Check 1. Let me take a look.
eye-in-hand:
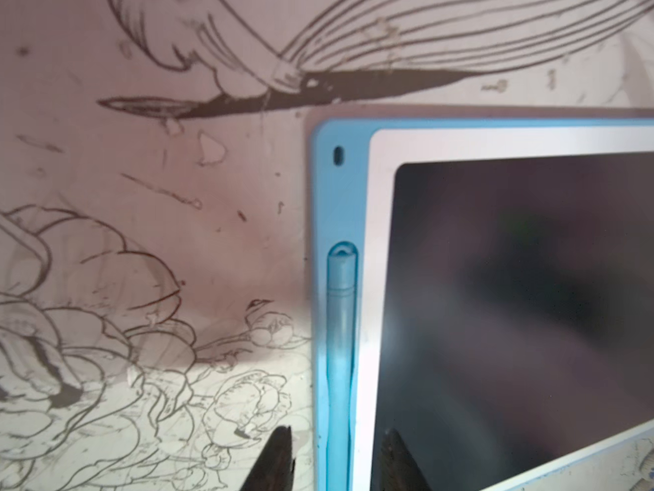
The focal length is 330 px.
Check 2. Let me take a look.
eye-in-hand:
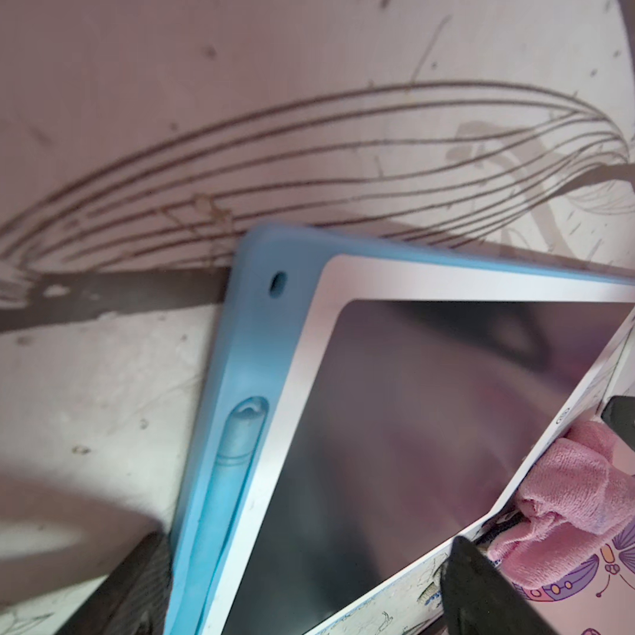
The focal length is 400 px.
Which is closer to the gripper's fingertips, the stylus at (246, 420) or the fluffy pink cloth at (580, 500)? the stylus
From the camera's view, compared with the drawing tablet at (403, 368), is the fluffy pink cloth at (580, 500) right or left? right
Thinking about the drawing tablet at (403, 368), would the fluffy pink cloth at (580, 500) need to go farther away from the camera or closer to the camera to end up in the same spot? closer
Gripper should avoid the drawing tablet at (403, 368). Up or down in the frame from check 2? down
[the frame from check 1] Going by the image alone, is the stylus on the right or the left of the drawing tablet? left
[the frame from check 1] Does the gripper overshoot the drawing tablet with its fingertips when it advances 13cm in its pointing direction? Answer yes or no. yes
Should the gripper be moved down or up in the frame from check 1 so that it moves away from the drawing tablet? down
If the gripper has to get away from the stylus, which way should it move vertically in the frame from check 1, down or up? down
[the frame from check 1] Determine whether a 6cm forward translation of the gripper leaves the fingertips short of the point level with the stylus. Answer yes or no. no
